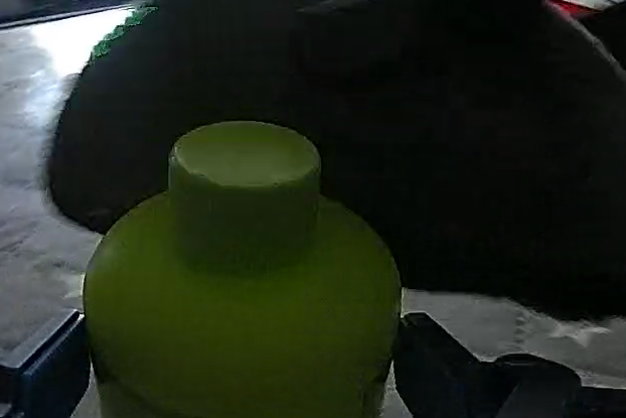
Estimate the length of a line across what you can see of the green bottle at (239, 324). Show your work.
Physical size ≈ 5.3 cm
Edges: (88, 324), (396, 324)
Apparent size = 396 − 88 = 308 px
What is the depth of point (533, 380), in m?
0.092
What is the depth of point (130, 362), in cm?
11.2
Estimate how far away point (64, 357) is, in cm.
11.6
